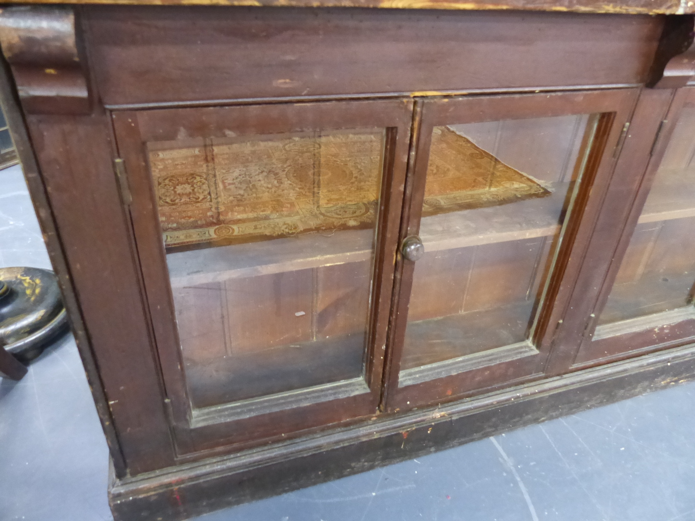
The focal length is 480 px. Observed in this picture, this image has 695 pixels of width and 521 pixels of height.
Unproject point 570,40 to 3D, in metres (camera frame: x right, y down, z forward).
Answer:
(0.34, -0.34, 0.74)

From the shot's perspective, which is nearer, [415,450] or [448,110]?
[448,110]

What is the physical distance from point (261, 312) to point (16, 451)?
0.65m

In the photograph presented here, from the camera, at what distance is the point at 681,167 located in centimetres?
118

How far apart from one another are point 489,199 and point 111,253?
2.47 feet

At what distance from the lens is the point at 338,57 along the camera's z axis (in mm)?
646

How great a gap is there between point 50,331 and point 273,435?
811mm

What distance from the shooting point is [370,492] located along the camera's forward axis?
3.52 feet

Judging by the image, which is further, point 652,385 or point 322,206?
point 652,385

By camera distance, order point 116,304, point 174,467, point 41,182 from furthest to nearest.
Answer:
point 174,467
point 116,304
point 41,182

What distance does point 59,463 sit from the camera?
1093 mm

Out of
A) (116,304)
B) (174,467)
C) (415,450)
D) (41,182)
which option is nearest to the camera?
(41,182)

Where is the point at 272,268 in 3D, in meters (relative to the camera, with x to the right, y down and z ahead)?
(-0.14, 0.01, 0.89)

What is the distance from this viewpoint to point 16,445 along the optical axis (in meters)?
1.12

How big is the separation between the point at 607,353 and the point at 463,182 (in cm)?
61

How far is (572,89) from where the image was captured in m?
0.79

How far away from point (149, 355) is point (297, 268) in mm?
297

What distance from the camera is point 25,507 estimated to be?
3.27ft

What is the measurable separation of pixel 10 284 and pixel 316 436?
1091 millimetres

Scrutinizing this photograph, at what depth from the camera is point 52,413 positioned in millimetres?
1206

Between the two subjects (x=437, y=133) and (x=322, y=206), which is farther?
(x=322, y=206)

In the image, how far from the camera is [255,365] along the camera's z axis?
3.49 feet

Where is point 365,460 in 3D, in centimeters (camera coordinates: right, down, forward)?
(4, 45, 110)
